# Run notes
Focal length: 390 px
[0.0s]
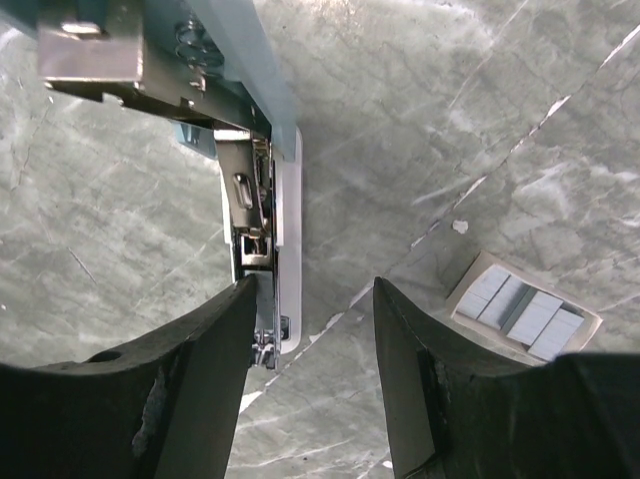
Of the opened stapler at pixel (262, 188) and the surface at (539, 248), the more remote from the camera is the surface at (539, 248).
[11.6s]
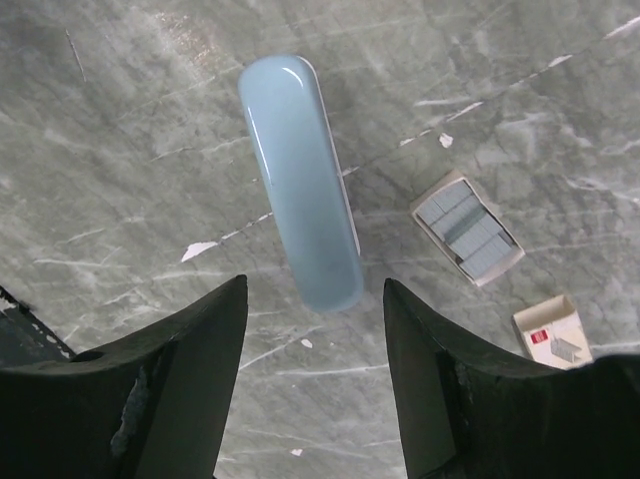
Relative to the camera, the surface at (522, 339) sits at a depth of 0.240 m.
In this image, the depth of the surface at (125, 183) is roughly 0.196 m.
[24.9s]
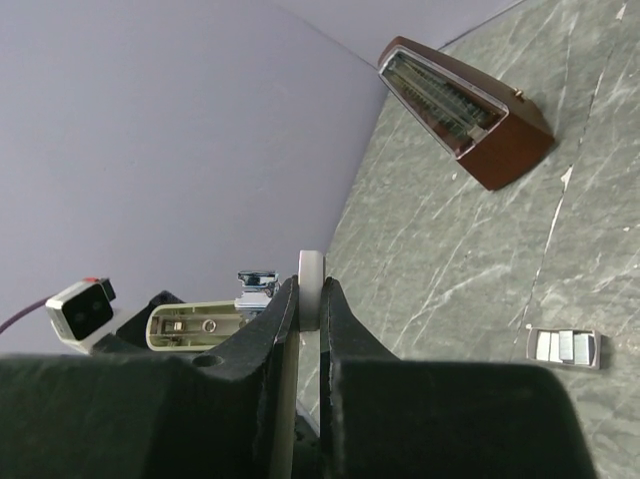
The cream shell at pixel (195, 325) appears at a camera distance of 0.248 m.
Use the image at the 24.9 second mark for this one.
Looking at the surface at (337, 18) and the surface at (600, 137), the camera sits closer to the surface at (600, 137).
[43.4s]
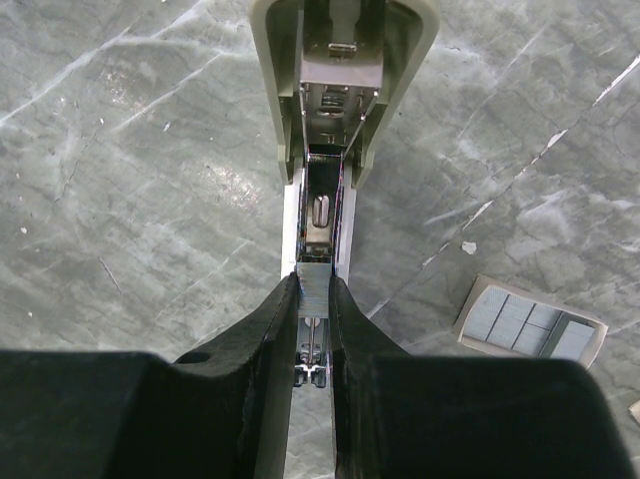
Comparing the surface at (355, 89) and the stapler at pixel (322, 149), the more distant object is the stapler at pixel (322, 149).
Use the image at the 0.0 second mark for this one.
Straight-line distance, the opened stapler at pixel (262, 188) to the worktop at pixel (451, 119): 0.077 m.
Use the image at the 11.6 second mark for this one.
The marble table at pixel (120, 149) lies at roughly 0.188 m from the camera.
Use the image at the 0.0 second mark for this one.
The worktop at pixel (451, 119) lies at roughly 0.149 m from the camera.
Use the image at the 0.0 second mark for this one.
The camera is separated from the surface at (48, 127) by 0.156 m.
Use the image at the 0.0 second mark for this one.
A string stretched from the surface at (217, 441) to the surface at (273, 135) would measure 0.083 m.
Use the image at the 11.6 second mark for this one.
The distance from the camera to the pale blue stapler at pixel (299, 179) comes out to 0.149 m.
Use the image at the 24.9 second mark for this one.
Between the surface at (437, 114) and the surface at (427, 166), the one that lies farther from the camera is the surface at (427, 166).
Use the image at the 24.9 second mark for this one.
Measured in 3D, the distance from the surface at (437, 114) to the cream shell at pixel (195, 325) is 0.340 m.
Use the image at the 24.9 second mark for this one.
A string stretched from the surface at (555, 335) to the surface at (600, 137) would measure 0.206 m.
